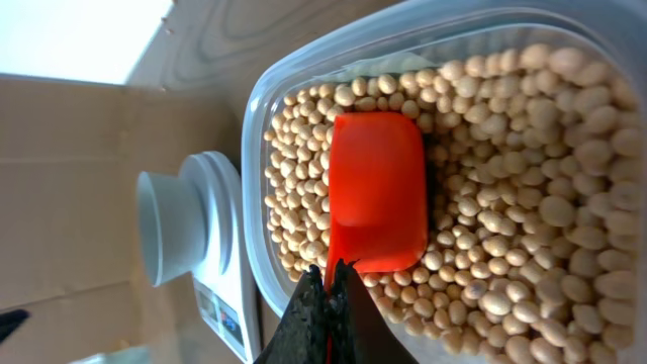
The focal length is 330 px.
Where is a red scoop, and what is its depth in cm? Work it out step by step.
Position in the image: (378, 186)
Opposite edges: (375, 271), (381, 112)
Span in the image = √((381 - 375)² + (271 - 112)²) = 159 px
Physical span ≈ 5.5 cm
Depth = focal length · physical span / span in the image = 330 · 5.5 / 159 = 11.4 cm
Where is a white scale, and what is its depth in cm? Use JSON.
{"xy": [223, 278], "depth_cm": 34.2}
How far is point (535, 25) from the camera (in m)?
0.079
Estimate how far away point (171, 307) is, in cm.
64.8
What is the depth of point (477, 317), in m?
0.100
